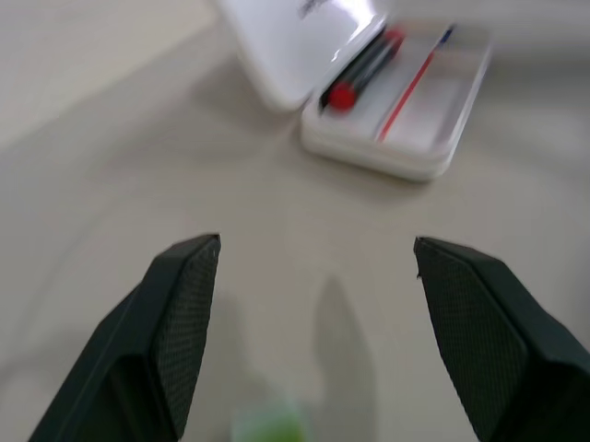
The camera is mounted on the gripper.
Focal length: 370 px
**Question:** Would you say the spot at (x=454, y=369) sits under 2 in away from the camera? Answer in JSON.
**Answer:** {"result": false}

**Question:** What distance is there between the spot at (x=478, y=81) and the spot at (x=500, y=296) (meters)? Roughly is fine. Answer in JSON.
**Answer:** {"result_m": 0.22}

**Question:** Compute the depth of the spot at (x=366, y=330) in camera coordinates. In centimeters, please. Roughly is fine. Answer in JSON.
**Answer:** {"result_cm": 13}

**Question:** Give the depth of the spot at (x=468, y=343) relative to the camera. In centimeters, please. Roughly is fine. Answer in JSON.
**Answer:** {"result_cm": 7}

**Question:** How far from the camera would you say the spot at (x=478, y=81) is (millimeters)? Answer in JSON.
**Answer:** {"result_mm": 240}

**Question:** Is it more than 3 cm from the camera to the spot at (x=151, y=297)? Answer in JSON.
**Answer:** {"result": true}

